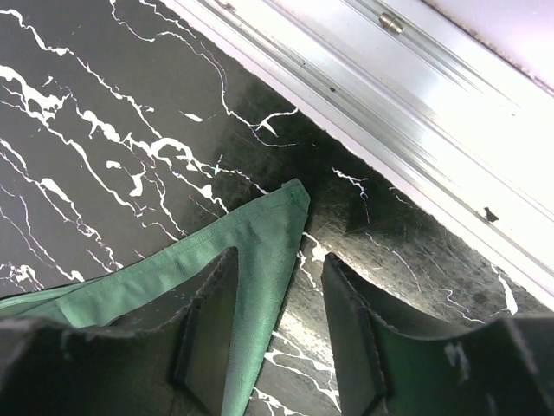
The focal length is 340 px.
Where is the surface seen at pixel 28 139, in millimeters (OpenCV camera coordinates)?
(-171, -49, 227)

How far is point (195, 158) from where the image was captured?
0.594 ft

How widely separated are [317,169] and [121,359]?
123 millimetres

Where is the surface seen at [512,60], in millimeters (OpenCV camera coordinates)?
(81, -53, 116)

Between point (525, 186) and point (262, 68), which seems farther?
point (262, 68)

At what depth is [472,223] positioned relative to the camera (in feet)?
0.46

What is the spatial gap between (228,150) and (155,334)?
12.7cm

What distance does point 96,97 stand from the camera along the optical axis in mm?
193

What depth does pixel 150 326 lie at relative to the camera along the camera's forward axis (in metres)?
0.07

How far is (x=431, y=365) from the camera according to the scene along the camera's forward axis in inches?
1.87

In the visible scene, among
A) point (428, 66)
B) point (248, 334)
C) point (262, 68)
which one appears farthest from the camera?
point (248, 334)

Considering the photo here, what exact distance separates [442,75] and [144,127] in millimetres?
149

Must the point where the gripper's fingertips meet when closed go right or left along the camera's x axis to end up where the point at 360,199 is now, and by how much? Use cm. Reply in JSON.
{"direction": "right", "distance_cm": 3.8}

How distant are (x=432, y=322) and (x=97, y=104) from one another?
20.4cm

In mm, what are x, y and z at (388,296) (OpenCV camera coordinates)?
(29, 23, 91)

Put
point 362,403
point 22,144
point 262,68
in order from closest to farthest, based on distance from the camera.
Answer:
point 362,403
point 262,68
point 22,144

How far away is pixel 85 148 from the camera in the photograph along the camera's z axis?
21.0cm

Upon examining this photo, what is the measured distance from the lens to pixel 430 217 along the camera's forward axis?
5.72 inches

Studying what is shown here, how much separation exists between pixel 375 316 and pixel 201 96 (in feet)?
0.45

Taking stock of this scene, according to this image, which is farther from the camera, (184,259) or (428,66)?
(184,259)

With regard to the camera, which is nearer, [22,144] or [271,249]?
[271,249]

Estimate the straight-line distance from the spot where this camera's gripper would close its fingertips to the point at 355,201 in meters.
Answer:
0.04

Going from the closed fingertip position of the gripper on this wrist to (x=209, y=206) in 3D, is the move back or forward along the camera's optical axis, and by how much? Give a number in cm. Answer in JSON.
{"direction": "forward", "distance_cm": 3.9}

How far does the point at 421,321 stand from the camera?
0.07 m

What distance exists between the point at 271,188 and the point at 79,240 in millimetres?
163

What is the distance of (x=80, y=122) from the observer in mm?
204

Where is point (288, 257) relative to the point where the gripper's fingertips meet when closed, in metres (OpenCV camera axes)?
(0.006, 0.005, 0.029)
